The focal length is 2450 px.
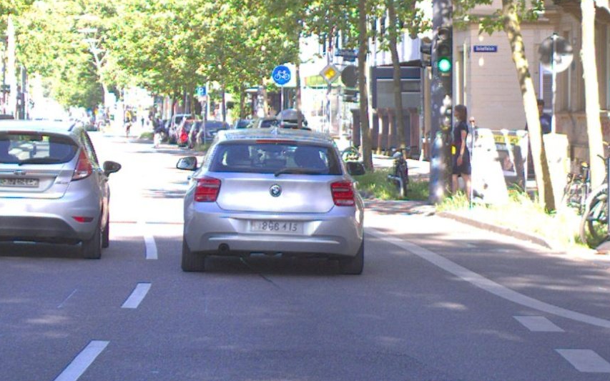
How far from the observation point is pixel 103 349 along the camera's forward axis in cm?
1614

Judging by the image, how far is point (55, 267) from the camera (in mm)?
24419

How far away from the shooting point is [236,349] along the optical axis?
53.3ft

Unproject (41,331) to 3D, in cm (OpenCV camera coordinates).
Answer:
(-184, 98, 1714)

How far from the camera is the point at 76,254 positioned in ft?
89.0

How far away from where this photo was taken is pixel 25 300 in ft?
66.0

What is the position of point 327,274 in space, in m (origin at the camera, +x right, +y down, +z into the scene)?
(0.23, 0.83, 24.38)

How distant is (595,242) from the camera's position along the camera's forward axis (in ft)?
99.4

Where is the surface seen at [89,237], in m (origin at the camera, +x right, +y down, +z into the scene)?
(-2.17, 0.47, 24.73)

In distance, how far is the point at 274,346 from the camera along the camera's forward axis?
54.4 ft

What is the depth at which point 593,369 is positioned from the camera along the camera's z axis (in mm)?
15433

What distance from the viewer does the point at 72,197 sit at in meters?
24.7
